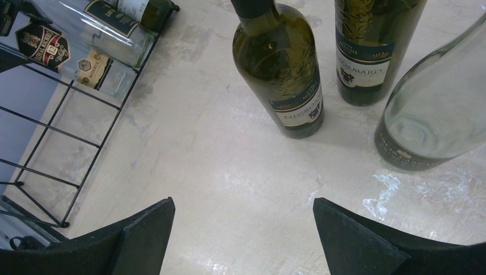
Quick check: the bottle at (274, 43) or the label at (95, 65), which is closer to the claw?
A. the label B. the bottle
B.
